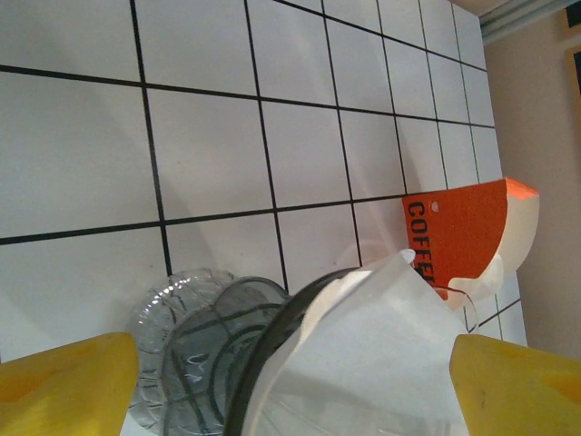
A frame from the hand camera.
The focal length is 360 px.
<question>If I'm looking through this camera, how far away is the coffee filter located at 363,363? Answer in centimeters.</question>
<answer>15.0cm</answer>
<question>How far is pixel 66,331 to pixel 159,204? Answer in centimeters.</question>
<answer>9.8cm</answer>
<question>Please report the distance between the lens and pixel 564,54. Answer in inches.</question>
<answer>23.2in</answer>
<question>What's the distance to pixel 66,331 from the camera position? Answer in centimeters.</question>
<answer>21.4cm</answer>
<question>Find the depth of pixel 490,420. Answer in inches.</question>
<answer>3.0in</answer>
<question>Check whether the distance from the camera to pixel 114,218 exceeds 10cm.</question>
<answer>yes</answer>
